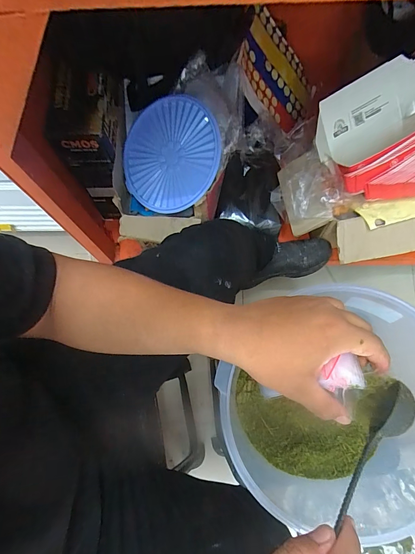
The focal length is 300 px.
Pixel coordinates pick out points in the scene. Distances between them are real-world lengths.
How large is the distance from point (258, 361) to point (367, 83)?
0.804m

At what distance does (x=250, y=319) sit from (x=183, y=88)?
75.7 centimetres

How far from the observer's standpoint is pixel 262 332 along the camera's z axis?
9.46 inches

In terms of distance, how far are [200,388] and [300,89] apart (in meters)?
1.001

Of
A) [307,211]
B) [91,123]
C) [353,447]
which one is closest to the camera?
[353,447]

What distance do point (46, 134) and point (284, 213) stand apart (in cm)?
55.6

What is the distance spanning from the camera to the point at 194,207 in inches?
29.37

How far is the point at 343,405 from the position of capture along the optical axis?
0.835 ft

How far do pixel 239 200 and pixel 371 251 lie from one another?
1.209 ft

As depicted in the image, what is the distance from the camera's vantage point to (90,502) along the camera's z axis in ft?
1.039

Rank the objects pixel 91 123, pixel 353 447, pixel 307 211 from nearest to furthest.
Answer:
pixel 353 447 < pixel 91 123 < pixel 307 211

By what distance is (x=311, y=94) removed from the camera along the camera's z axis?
1.038 metres

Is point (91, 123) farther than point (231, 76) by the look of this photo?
No

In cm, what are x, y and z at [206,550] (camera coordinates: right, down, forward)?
(-0.2, 38.1, 35.7)

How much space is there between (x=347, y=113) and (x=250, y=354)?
0.765 meters

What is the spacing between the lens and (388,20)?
90.8cm

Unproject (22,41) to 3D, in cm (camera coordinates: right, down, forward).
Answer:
(-18.7, -23.0, 36.0)

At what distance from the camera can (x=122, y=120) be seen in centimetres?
79.8

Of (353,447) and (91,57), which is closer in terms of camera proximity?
(353,447)

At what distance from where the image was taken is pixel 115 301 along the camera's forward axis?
29.8 cm

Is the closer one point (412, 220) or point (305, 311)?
point (305, 311)

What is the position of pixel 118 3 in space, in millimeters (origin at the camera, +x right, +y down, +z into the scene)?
(-78, -236, 320)

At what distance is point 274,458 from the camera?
37.5 centimetres
